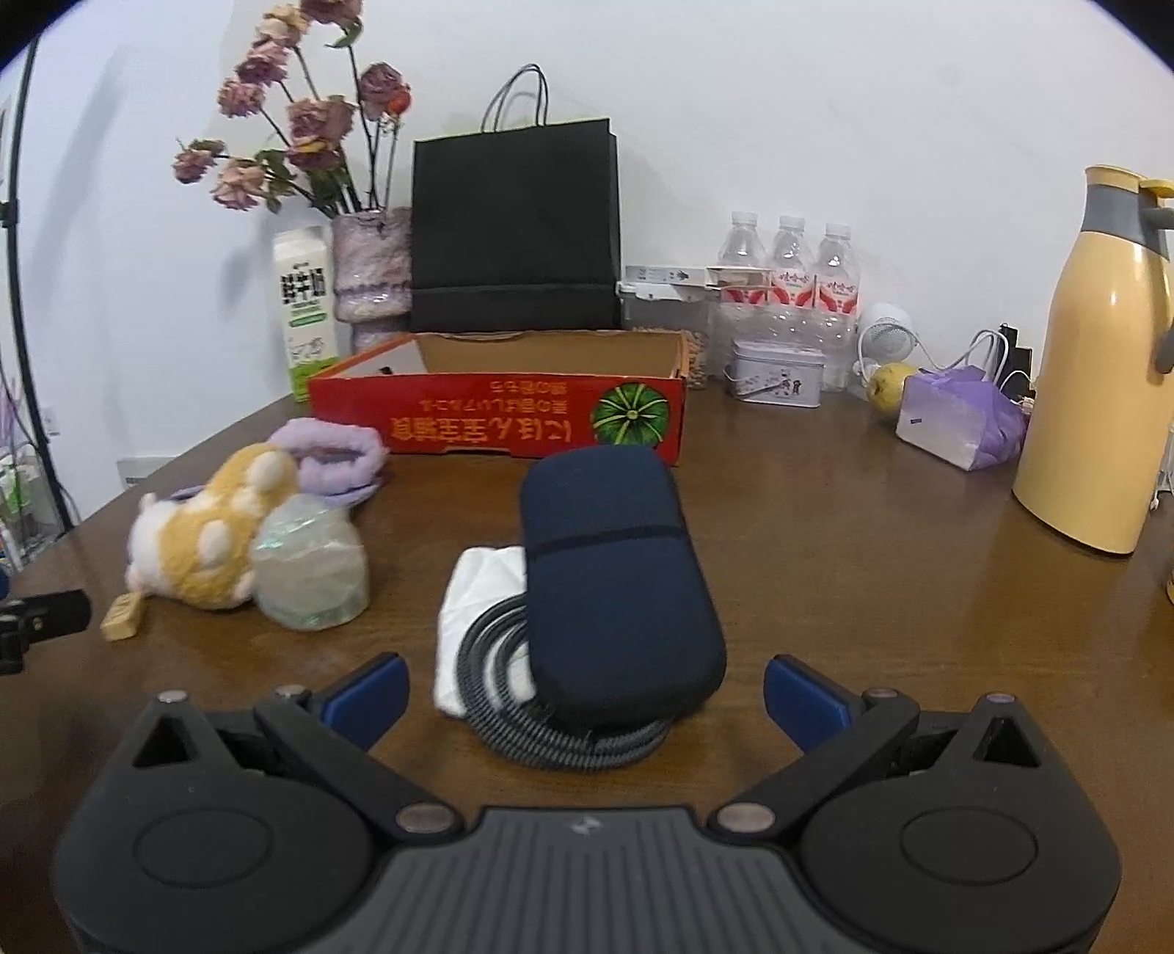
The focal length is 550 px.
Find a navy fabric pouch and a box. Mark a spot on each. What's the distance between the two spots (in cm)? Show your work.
Navy fabric pouch: at (625, 641), depth ~ 18.9 cm
Box: at (527, 392), depth ~ 40.4 cm
Difference across the image ~ 15.5 cm
Depth difference = 40.4 - 18.9 = 21.5 cm
Straight-line distance = sqrt(difference across the image**2 + depth difference**2) = sqrt(15.5**2 + 21.5**2) = 26.5 cm
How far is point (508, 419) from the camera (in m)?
0.418
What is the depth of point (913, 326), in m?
0.626
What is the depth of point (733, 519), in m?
0.348
